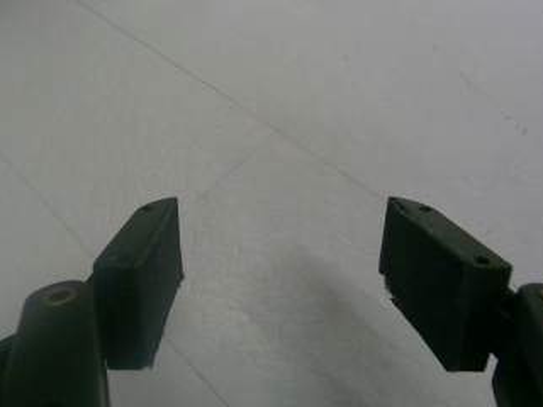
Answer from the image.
- Say whether point (x=172, y=55) sits closer to the lens than point (x=2, y=178) does.
- No.
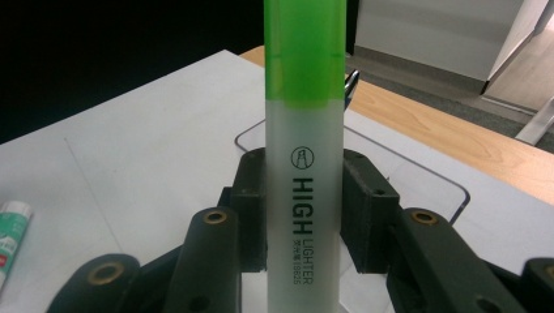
- Say whether point (x=469, y=37) sits closer to the lens than point (x=391, y=247) does.
- No.
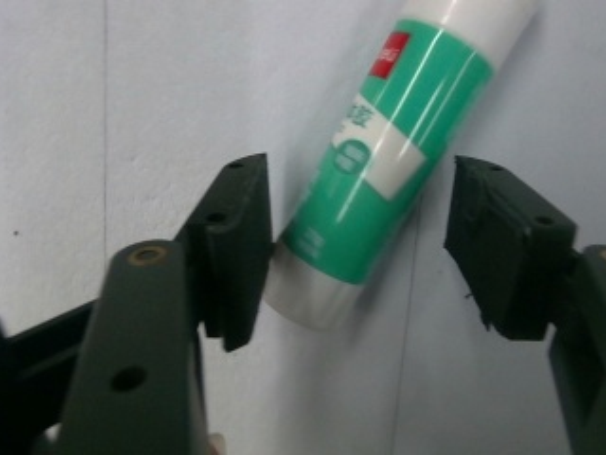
- Say whether point (x=521, y=387) sits closer to the lens than point (x=517, y=211) does.
- No.
